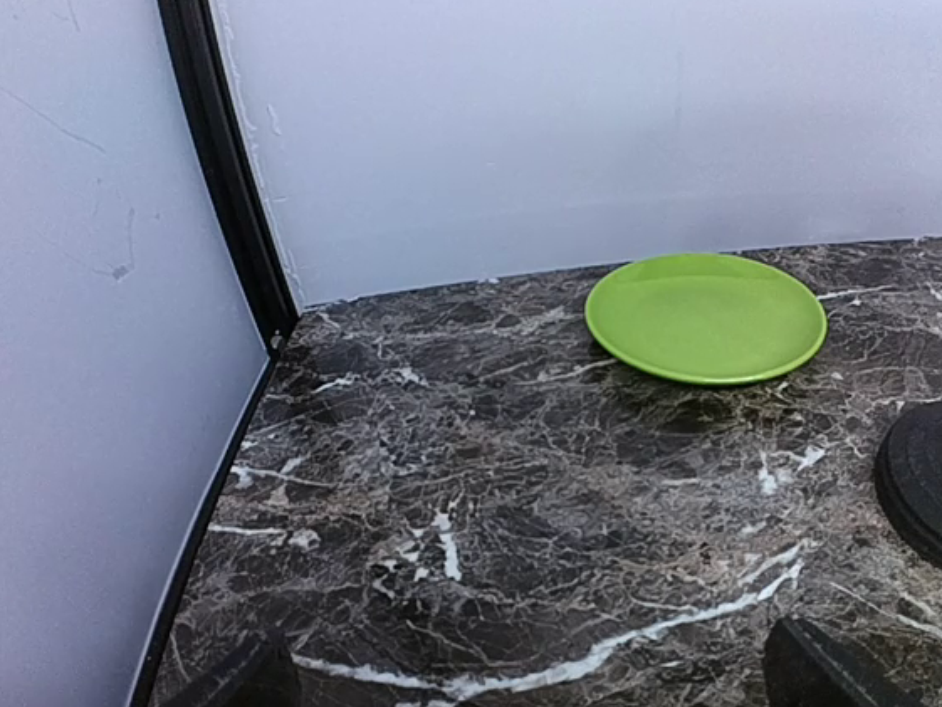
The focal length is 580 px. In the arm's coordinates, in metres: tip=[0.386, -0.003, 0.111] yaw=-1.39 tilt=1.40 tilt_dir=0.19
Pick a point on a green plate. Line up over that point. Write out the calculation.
Green plate: at (711, 319)
Spot straight below the gripper: below the image
Offset right in the image ≈ 0.108 m
Offset up in the image ≈ 0.257 m
Image right, in the arm's axes = (cos(yaw), sin(yaw)) = (cos(-1.39), sin(-1.39)) = (0.180, -0.984)
Image up, in the arm's axes = (-sin(yaw), cos(yaw)) = (0.984, 0.180)
Move = offset right × image right + offset up × image up = 0.108 × (0.180, -0.984) + 0.257 × (0.984, 0.180) = (0.272, -0.060) m
Goal = tip + move = (0.386, -0.003) + (0.272, -0.060) = (0.658, -0.063) m
Length of the move = √(0.272² + (-0.060)²) = 0.279 m
Lined up to begin with (within 0.02 m)? 0.279 ≥ 0.02, so no
